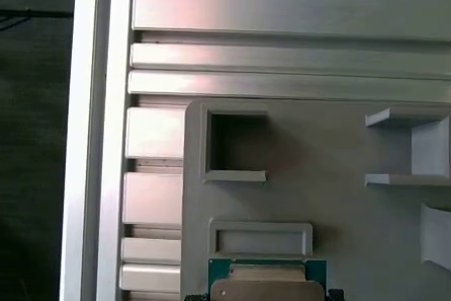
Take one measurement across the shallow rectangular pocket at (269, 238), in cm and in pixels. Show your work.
True span: about 5.8 cm
Endpoints: (207, 238), (311, 238)
Span in the image = 311 - 207 = 104 px
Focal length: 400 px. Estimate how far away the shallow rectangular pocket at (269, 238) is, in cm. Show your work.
Distance from the camera = focal length * true span / span in the image = 400 * 5.8 / 104 = 22.3 cm
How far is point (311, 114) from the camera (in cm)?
24.0
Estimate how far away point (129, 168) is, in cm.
25.0
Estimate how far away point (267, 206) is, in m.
0.237
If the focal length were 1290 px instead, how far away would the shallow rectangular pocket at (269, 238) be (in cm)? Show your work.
Distance from the camera = focal length * true span / span in the image = 1290 * 5.8 / 104 = 71.9 cm
